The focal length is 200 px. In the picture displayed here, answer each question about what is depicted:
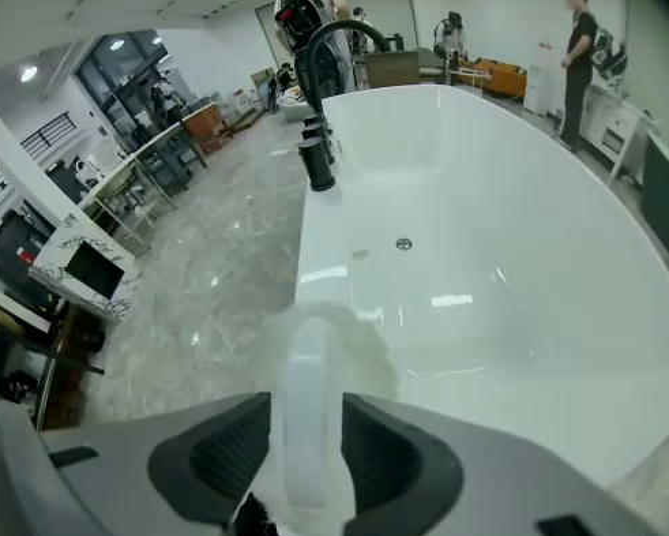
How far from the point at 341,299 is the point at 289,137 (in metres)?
2.802

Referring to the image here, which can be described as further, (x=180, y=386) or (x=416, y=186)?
(x=416, y=186)

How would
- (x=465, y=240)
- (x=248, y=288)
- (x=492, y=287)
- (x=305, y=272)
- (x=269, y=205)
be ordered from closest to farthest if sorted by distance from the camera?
(x=305, y=272) → (x=492, y=287) → (x=465, y=240) → (x=248, y=288) → (x=269, y=205)

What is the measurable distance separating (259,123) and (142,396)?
450.0 cm

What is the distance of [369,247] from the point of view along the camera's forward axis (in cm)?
86.7

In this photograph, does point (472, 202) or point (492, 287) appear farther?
point (472, 202)

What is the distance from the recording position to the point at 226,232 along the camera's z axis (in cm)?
137.8

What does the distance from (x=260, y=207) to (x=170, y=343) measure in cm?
110.3

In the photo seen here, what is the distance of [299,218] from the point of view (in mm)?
1280

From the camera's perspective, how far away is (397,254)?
2.704 ft

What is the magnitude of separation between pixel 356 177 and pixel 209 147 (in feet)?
11.089

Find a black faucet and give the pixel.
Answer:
[318, 150]

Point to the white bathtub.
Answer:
(517, 284)

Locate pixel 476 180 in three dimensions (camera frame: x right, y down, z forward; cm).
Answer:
(64.8, -40.6, 84.6)

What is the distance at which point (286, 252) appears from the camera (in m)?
1.117

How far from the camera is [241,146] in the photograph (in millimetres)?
2727

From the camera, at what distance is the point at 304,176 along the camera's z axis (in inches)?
63.37

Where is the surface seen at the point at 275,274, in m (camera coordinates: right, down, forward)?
(-0.301, 0.032, 1.033)

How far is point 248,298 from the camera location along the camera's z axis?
97.5cm
